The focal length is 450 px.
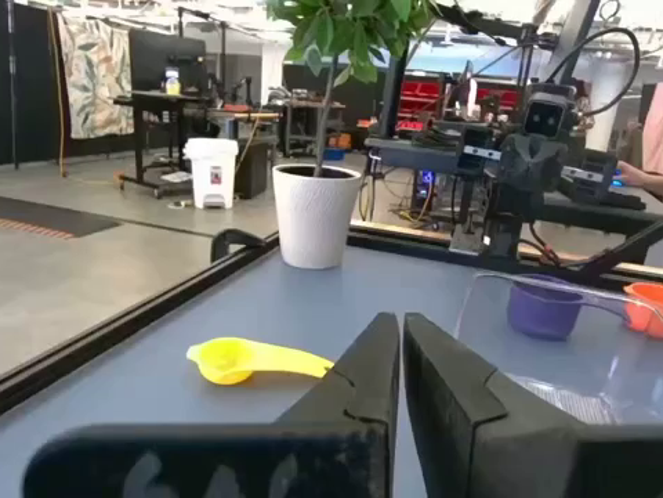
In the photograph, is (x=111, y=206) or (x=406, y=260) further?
(x=111, y=206)

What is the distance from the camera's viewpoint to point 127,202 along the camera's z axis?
166.37 inches

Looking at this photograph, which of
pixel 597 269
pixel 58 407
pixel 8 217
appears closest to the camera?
pixel 58 407

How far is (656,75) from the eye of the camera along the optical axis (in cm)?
489.3

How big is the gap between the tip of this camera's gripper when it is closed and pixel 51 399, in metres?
0.370

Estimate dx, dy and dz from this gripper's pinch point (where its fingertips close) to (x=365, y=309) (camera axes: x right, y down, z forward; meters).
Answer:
(0.026, 0.055, 0.451)

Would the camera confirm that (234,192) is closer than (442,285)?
No

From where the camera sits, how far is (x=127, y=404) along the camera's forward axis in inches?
14.54

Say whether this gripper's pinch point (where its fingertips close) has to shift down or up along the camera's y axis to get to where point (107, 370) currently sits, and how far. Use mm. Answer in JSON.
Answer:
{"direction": "down", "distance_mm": 88}

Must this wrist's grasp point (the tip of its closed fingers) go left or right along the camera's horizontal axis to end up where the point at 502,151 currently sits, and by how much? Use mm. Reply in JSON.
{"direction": "right", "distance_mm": 196}

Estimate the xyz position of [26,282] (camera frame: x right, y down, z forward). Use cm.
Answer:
(-167.8, 18.8, 256.2)

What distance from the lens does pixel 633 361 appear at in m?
0.471

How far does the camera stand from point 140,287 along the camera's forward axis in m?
2.591

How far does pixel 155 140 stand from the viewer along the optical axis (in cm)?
535.0

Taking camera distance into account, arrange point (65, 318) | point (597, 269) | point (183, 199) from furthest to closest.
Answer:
point (183, 199), point (65, 318), point (597, 269)

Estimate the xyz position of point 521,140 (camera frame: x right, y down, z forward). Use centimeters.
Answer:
(23.4, -13.4, 53.6)

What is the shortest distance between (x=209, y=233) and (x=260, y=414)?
335.2 cm

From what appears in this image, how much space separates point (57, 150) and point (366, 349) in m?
6.504

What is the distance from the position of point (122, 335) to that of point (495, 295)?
469 mm

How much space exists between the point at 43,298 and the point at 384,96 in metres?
2.117

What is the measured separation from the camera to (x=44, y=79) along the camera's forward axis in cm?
527.5

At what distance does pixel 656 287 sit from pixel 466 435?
0.649 meters

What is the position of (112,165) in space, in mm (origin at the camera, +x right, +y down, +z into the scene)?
(-2734, -1047, 5778)

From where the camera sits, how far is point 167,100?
4481 mm

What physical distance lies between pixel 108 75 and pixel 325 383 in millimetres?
6756

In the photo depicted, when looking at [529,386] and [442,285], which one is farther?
[442,285]

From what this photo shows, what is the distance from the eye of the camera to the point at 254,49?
5.398 meters
